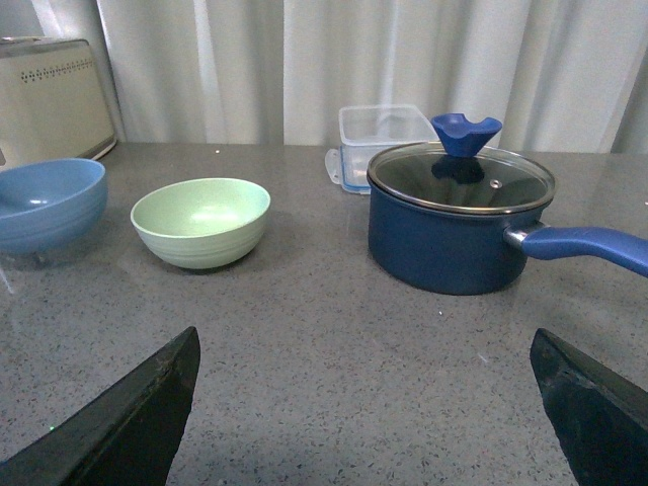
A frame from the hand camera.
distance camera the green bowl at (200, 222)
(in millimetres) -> 453 millimetres
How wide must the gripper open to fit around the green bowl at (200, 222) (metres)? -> 0.121 metres
